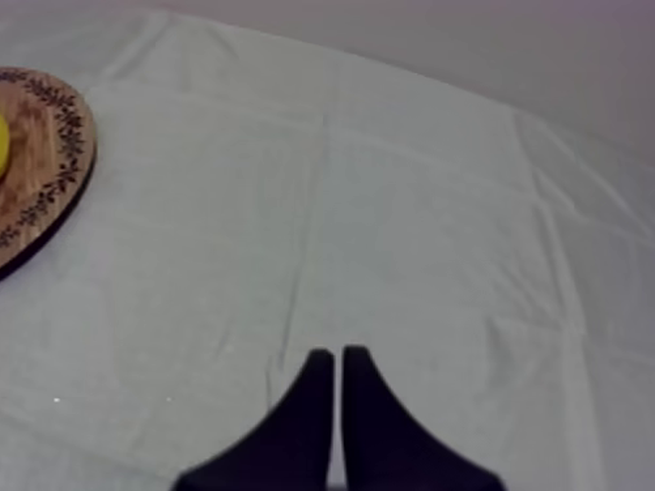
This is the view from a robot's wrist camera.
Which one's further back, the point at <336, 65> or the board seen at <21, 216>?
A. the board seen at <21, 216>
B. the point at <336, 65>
B.
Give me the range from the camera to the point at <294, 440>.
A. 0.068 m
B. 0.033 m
A.
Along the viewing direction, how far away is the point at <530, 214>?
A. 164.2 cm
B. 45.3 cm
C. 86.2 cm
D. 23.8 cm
B.
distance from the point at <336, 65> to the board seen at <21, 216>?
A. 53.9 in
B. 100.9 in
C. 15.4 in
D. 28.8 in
C.
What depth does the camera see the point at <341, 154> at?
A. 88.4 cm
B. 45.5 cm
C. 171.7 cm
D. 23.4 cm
B.
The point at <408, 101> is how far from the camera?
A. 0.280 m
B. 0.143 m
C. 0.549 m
C.
